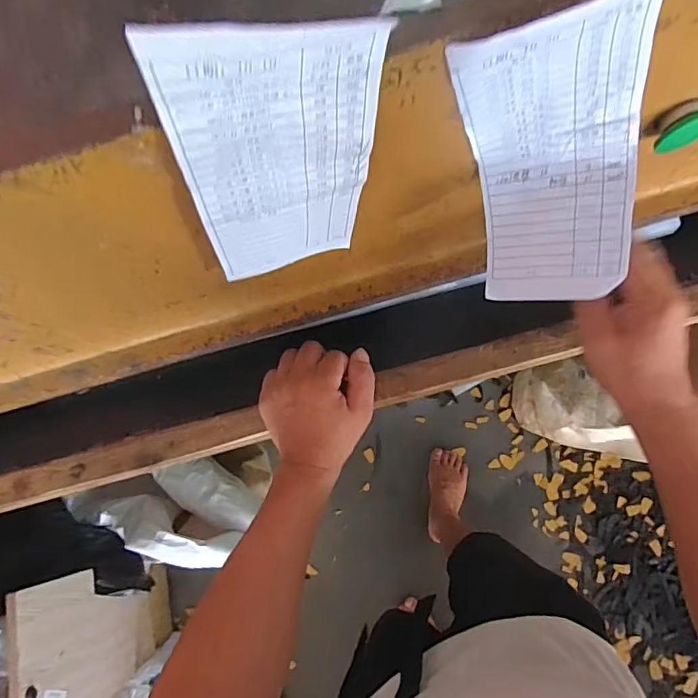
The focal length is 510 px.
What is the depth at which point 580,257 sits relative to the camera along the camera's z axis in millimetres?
320

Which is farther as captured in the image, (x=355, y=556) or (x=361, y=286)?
(x=355, y=556)

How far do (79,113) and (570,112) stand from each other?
249 mm

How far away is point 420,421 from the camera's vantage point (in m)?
1.40

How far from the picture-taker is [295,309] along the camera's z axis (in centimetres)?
48.9

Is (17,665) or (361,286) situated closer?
(361,286)

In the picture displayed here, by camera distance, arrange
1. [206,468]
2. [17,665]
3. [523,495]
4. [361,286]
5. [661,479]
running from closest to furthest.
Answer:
[661,479]
[361,286]
[17,665]
[206,468]
[523,495]

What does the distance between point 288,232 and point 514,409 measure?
3.740 feet

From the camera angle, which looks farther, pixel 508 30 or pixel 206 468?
pixel 206 468

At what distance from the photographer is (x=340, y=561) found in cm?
135.0

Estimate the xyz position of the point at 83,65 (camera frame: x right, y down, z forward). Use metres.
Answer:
(-0.124, -0.133, 0.263)

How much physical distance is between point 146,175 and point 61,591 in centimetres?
83.6

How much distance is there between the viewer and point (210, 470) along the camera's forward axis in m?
1.00

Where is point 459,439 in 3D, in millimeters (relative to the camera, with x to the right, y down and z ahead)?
(308, 252, 1361)

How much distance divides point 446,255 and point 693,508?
0.932 ft

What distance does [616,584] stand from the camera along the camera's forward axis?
1.24 m

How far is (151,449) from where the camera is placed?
53.5 cm

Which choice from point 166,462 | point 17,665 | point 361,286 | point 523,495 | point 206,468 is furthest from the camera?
point 523,495

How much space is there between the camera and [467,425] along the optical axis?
1365mm

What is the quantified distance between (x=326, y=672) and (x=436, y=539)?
433mm

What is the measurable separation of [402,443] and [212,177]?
3.938 feet

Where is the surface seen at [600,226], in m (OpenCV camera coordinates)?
(0.159, -0.076, 0.313)

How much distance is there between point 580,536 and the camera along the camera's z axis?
1.27 meters
